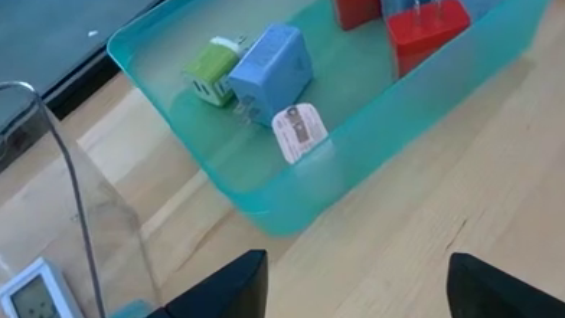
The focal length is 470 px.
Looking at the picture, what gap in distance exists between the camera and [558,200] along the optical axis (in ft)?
0.83

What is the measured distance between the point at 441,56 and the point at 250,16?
0.596 feet

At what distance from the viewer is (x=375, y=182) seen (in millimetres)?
293

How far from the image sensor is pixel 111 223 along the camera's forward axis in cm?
32.9

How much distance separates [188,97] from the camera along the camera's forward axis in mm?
380

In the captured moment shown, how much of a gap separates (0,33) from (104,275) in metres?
2.41

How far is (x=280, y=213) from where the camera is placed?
10.03 inches

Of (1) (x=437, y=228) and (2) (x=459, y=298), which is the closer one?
(2) (x=459, y=298)

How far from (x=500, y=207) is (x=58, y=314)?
0.871 feet

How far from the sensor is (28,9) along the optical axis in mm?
2369

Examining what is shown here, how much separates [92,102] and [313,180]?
0.24m

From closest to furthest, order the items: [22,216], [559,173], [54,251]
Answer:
[559,173]
[54,251]
[22,216]

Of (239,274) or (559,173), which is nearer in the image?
(239,274)

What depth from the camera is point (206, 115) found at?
364 millimetres

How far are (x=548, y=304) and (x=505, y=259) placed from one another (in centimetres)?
18.9

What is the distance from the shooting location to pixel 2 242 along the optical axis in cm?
34.5

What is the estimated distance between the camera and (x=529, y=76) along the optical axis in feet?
1.01

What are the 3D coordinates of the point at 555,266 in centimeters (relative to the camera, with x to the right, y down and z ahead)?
(14.4, 5.7, 23.3)

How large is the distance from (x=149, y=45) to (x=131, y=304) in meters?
0.18

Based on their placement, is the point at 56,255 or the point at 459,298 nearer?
the point at 459,298

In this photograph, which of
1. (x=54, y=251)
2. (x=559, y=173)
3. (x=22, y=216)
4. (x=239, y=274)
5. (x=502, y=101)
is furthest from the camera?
(x=22, y=216)

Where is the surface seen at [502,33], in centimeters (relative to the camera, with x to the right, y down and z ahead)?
(13.5, -7.7, 28.2)

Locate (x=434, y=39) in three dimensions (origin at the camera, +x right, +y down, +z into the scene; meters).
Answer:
(0.090, -0.071, 0.276)
